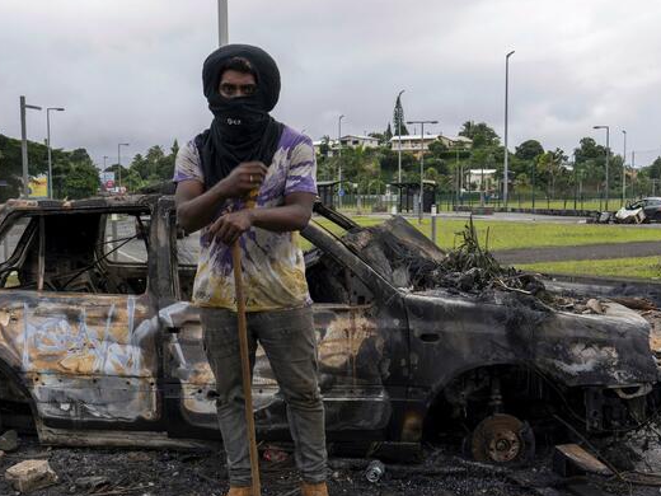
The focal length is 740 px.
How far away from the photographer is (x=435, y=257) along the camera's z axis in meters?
4.77

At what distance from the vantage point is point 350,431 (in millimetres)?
3900

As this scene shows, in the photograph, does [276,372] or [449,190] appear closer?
[276,372]

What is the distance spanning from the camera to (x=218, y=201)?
3.00m

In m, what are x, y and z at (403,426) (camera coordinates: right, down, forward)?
(0.39, 0.95, 3.89)

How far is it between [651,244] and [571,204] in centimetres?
5122

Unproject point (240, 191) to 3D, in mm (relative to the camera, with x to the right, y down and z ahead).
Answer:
(-359, -225, 2953)

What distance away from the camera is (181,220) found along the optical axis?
312cm

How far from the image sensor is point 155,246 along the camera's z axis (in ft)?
13.7

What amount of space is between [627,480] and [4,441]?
11.6 ft

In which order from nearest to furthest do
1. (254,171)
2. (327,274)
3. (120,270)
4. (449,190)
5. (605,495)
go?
(254,171) < (605,495) < (327,274) < (120,270) < (449,190)

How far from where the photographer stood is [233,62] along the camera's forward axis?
121 inches

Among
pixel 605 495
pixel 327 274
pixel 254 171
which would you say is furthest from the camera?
pixel 327 274

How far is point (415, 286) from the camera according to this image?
14.1ft

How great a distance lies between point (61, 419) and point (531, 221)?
35.2 m

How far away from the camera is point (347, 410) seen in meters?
3.87

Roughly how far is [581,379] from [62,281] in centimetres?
351

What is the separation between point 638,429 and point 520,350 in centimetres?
95

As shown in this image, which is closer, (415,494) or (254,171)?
(254,171)

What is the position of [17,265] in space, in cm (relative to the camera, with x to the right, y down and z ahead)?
(-215, 12, 502)

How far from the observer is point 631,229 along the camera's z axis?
92.1 feet

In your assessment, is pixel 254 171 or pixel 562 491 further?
pixel 562 491

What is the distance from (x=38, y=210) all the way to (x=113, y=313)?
95cm
